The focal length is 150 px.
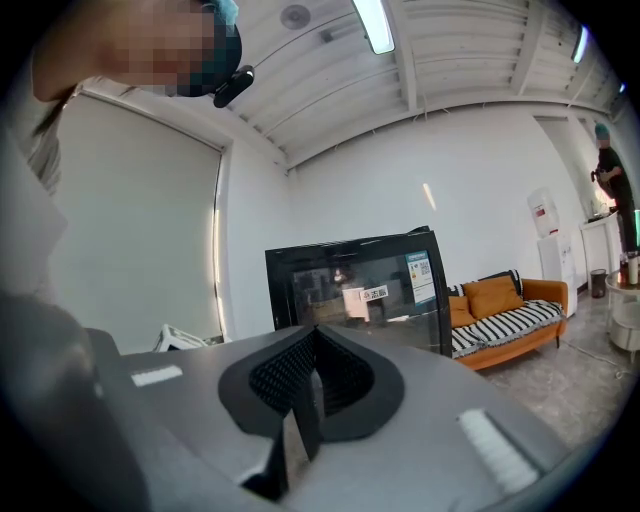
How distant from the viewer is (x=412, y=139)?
54.07 inches

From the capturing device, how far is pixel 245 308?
112.0 cm

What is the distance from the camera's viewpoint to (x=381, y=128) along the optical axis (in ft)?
5.113

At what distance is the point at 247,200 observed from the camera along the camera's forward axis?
1.381m

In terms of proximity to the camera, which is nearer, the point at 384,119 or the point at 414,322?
the point at 414,322

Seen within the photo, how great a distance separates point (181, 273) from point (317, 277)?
48.56 inches

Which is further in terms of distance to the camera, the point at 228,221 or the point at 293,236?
the point at 293,236

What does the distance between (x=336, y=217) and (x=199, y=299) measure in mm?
1625

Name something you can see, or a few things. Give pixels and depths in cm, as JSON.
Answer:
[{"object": "door", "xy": [361, 285], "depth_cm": 28.2}]

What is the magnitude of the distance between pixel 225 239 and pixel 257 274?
41.3 centimetres

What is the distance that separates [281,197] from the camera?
188.5 centimetres

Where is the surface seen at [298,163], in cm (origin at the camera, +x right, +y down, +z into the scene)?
(-27.0, -131.4, 206.2)

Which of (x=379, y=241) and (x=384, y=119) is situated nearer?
(x=379, y=241)

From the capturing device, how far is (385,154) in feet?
5.037

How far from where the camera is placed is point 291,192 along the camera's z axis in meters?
2.118

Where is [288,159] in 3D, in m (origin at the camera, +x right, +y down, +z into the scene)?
(-0.423, -1.385, 2.051)

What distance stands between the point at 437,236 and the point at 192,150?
2.576 m

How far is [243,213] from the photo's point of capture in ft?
4.303
